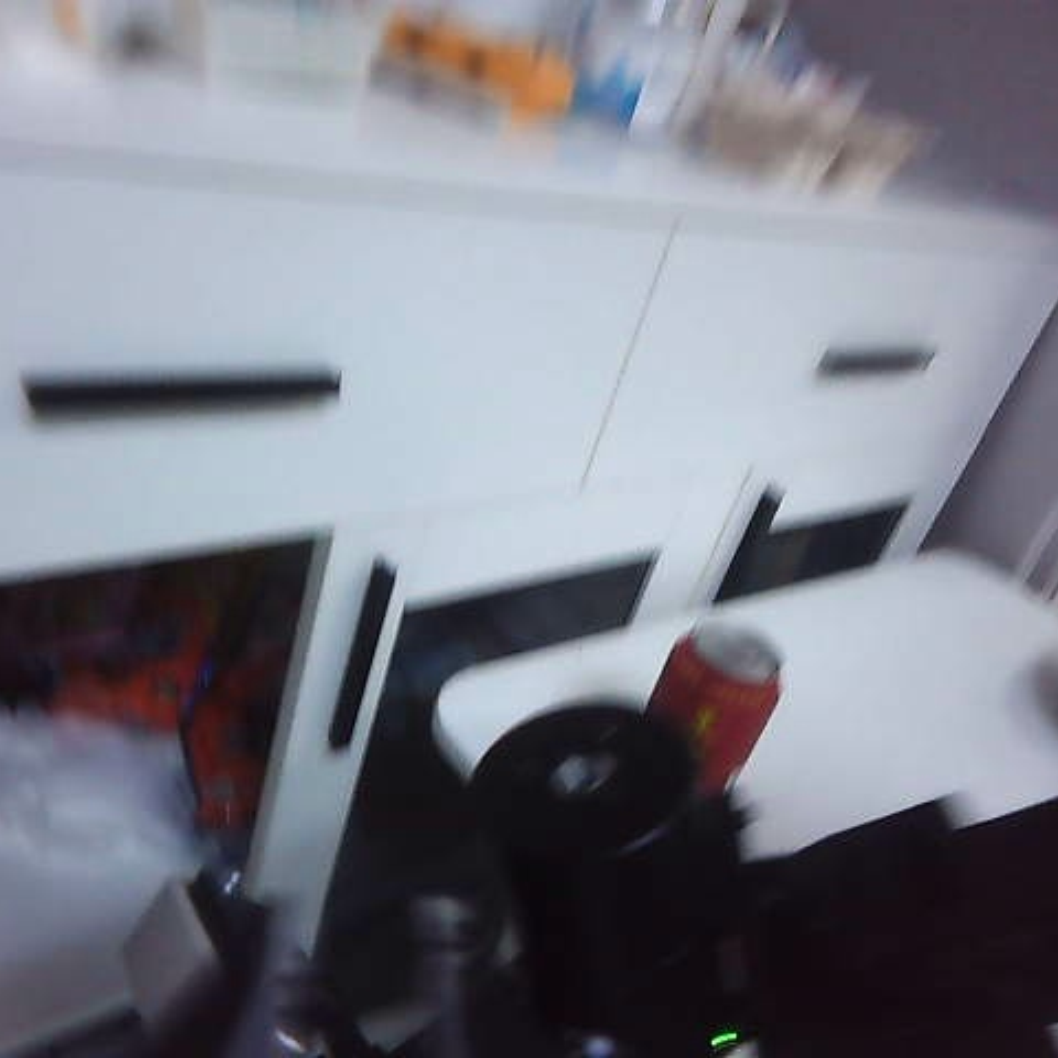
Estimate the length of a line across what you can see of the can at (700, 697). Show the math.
Physical size ≈ 6.2 cm
Edges: (660, 677), (763, 728)
Apparent size = √((763 - 660)² + (728 - 677)²) = 115 px
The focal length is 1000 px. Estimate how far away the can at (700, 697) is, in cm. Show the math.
Depth = focal length × physical size / apparent size = 1000 × 6.2 / 115 = 53.9 cm
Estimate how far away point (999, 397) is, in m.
1.027
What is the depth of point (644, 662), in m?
0.754
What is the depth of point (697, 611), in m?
0.897
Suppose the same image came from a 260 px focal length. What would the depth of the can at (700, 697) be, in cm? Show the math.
Depth = focal length × physical size / apparent size = 260 × 6.2 / 115 = 14.0 cm
